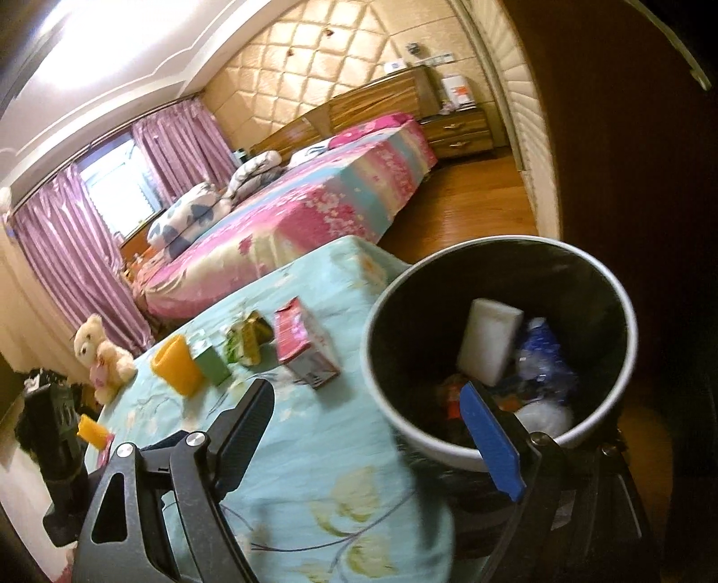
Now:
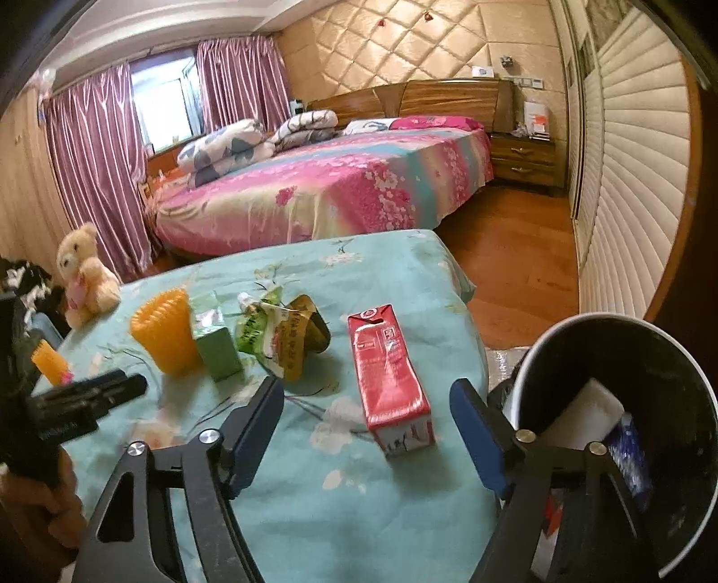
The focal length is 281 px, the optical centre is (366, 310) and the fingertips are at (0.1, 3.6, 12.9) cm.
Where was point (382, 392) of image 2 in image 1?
[288, 344]
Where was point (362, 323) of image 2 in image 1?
[282, 312]
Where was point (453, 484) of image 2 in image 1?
[353, 395]
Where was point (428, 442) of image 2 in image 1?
[334, 371]
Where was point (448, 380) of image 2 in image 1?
[350, 334]
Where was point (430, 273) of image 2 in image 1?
[341, 269]
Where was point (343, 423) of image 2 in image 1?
[289, 378]
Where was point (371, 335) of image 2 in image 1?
[286, 317]
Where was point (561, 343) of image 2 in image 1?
[425, 280]
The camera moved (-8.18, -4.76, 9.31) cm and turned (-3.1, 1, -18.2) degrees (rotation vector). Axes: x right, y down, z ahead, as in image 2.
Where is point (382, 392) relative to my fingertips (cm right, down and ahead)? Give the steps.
Same point in image 1: (288, 344)
Lens distortion: small
Without the rotation = (288, 344) rotated by (3.1, -1, 18.2) degrees = (279, 302)
Parallax in x = 279 - 382 = -103 px
Pixels from centre = 279 - 366 = -87 px
Depth = (focal length * move right - pixels from centre * move ahead) / parallax = (281 * (-8.18) - (-87) * 9.31) / (-103) = (-2298.58 - (-809.97)) / (-103) = -1488.61 / (-103) = 14.5 cm
Right of the camera: about 0.9 cm
Down from the camera: about 4.4 cm
Offset = (right, down, depth) - fingertips = (0.9, 4.4, 14.5) - (0.1, 3.6, 12.9) = (0.8, 0.8, 1.6) cm
Would closing now pinch that exact spot? maybe
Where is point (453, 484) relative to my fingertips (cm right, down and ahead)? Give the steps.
Same point in image 1: (353, 395)
Lens distortion: too large to triangulate
Depth: about 12.9 cm
Right of the camera: about 4.9 cm
Down from the camera: about 9.7 cm
Offset = (right, down, depth) - fingertips = (4.9, 9.7, 12.9) - (0.1, 3.6, 12.9) = (4.8, 6.1, 0.0) cm
Would closing now pinch that exact spot? no
